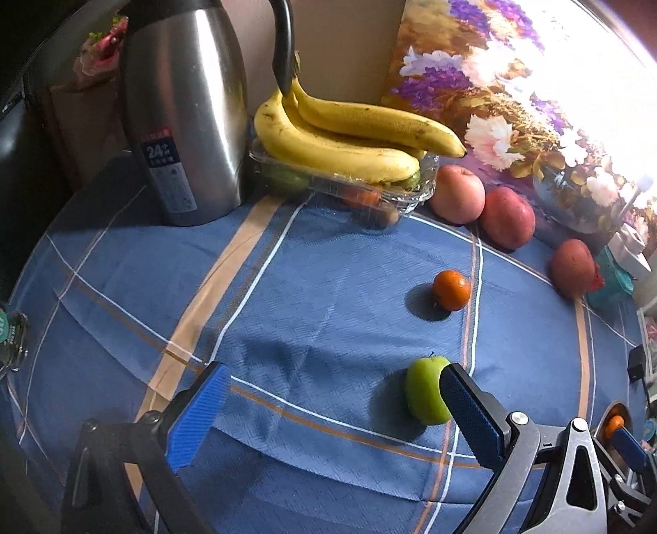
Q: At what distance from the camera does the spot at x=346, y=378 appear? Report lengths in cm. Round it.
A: Looks like 18 centimetres.
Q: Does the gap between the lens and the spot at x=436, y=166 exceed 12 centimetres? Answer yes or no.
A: Yes.
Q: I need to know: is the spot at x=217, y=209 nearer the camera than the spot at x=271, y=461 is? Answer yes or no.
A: No.
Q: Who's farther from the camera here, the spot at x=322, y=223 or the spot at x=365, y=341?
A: The spot at x=322, y=223, it's more distant.
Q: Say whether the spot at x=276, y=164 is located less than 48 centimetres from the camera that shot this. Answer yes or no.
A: Yes.
